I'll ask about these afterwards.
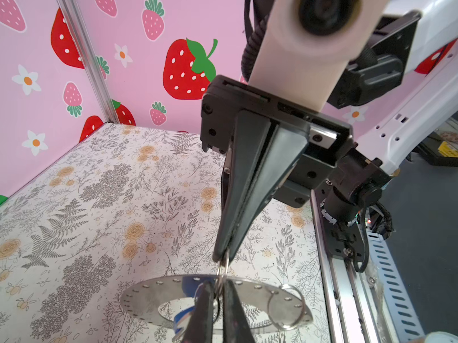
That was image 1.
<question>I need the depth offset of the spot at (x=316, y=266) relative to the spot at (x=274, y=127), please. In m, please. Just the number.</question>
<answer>0.233</answer>
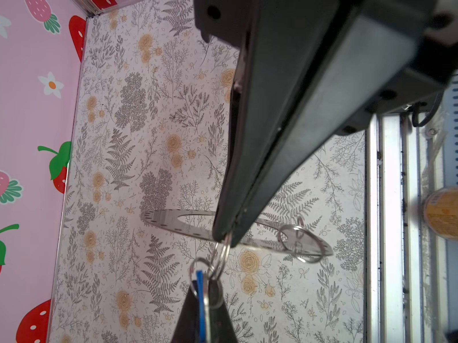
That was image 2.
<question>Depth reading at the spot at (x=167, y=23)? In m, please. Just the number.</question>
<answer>0.492</answer>
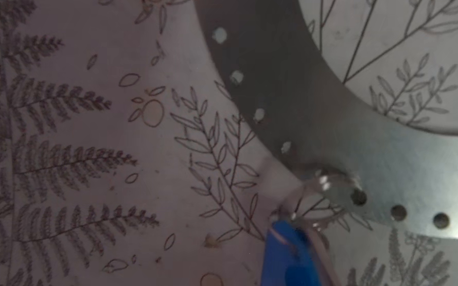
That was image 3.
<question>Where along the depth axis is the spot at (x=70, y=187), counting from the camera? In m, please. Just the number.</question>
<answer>0.129</answer>
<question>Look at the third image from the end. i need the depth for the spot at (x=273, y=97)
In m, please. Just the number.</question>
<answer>0.133</answer>
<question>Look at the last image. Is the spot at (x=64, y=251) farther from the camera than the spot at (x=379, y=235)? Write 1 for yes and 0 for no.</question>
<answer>1</answer>
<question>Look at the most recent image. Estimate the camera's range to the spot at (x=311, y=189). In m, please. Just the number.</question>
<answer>0.100</answer>
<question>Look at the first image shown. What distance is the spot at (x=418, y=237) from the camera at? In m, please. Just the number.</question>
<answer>0.406</answer>
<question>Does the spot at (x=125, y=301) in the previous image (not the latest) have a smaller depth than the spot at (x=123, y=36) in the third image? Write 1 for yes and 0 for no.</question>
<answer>0</answer>
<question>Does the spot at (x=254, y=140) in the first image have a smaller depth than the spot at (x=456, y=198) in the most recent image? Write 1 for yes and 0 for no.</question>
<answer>0</answer>
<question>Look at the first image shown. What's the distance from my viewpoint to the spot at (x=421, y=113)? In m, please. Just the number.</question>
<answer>0.299</answer>
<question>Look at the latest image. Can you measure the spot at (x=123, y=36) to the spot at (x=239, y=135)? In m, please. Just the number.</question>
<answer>0.042</answer>
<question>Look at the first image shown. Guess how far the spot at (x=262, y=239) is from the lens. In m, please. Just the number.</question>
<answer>0.389</answer>
